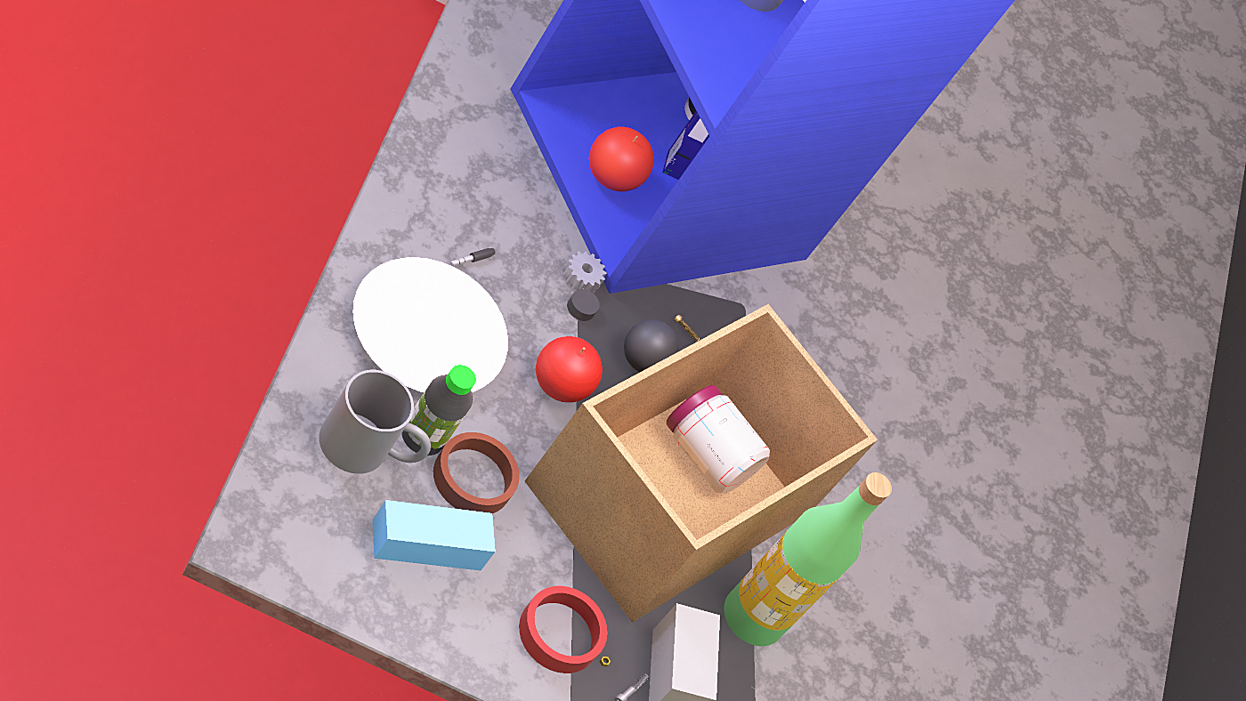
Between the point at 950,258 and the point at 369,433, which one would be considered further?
the point at 950,258

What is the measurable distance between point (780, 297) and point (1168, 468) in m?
0.56

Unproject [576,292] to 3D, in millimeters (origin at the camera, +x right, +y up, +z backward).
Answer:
(-55, 69, -3154)

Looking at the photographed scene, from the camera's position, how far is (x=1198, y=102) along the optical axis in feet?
12.58

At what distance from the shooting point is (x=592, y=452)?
113.64 inches

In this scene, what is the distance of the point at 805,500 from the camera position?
302.9 cm

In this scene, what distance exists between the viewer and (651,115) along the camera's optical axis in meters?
3.36

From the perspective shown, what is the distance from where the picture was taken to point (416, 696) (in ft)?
12.49

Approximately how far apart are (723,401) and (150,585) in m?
1.05

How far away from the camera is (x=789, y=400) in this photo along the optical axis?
3.08 meters

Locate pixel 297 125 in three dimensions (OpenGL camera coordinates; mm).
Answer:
(-520, 359, -4286)

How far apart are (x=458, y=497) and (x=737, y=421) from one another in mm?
347

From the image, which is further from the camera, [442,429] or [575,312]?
[575,312]

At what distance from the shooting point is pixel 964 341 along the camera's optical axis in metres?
3.39

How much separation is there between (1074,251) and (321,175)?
50.66 inches

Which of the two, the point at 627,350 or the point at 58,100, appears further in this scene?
the point at 58,100

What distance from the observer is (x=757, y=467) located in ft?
10.11
